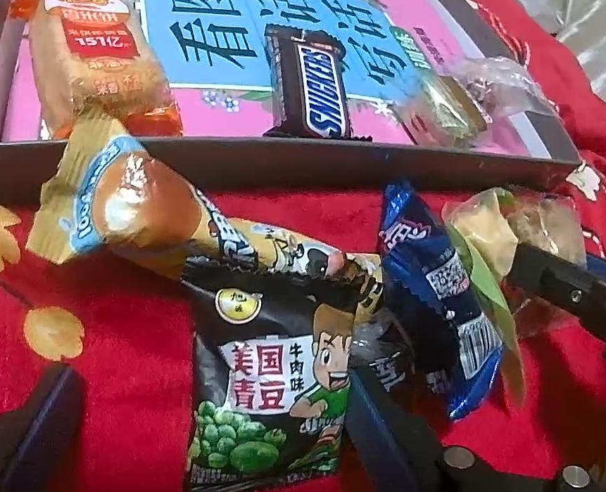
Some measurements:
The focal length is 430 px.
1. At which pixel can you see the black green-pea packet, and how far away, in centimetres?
[267, 379], 10 cm
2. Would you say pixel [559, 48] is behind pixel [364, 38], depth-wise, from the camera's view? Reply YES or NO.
YES.
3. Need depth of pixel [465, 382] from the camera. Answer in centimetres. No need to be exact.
12
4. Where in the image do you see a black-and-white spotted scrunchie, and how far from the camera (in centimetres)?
No black-and-white spotted scrunchie in view.
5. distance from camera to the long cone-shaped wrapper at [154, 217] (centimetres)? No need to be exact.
9
